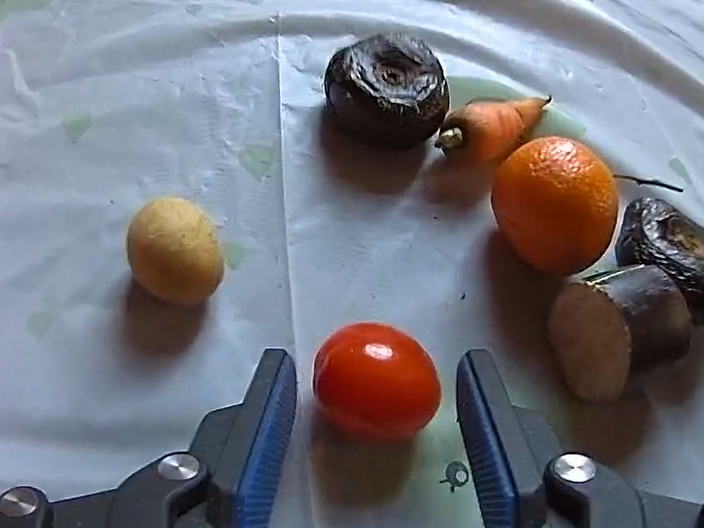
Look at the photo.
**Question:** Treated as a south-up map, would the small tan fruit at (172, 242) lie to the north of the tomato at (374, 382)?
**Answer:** no

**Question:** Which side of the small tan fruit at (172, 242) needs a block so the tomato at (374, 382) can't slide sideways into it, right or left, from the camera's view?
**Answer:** right

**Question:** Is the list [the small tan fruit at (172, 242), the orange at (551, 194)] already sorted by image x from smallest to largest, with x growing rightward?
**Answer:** yes

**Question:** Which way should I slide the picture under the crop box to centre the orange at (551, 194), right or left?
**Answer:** left

